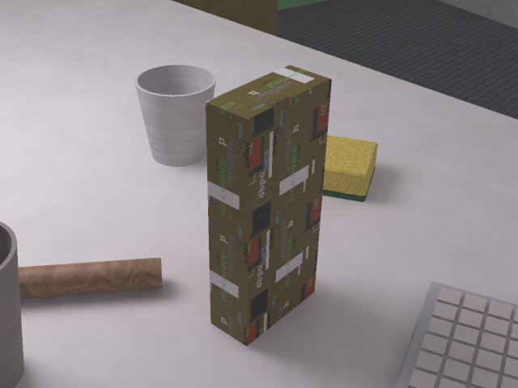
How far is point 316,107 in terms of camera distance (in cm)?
46.9

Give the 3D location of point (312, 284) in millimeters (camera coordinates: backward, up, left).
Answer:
(-564, -72, -43)

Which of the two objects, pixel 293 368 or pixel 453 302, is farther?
pixel 453 302

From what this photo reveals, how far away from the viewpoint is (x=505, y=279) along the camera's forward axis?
0.591 m

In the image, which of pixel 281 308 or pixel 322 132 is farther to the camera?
pixel 281 308

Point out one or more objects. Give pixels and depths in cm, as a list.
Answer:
- cup (176,114): 69.4 cm

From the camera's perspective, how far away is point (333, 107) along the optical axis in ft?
2.837

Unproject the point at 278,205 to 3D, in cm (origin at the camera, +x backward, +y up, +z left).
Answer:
(-47.8, -0.8, -1.3)

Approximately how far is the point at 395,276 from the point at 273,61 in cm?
48.3

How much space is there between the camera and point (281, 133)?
1.472 feet

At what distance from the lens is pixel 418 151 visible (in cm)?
77.5

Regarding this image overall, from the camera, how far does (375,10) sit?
400.9cm

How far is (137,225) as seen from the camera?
647mm

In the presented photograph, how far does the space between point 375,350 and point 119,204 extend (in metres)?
0.290

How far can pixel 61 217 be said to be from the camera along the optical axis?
2.147ft

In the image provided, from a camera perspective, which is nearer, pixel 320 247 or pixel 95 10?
pixel 320 247

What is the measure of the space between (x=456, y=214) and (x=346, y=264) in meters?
0.139

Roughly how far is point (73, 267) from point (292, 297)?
0.570 ft
